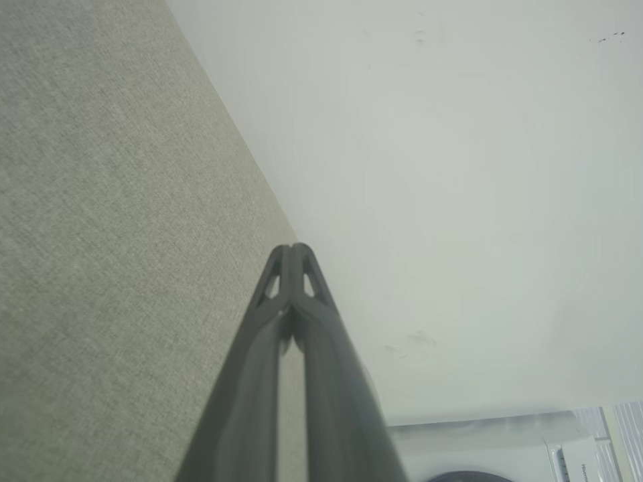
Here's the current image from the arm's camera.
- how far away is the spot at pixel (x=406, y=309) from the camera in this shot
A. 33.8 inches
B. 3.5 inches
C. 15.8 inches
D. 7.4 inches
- A
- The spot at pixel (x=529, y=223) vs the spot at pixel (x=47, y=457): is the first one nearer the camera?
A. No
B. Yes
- A
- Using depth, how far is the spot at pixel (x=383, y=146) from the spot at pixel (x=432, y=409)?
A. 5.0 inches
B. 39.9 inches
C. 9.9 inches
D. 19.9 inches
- B
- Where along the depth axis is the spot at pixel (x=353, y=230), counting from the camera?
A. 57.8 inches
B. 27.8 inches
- B
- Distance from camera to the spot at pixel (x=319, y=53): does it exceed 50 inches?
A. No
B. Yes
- A
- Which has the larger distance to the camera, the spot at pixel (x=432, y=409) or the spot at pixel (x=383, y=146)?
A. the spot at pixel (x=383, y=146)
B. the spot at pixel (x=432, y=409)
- B
